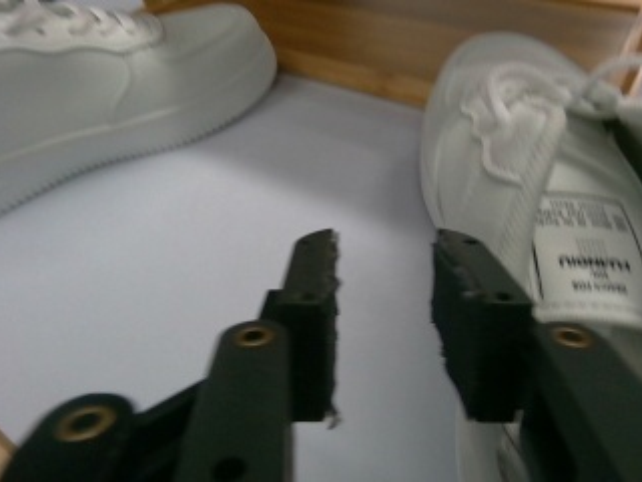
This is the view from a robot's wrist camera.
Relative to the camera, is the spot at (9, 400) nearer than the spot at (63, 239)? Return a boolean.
true
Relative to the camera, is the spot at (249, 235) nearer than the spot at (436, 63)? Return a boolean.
true
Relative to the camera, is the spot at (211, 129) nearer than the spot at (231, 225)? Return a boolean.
false
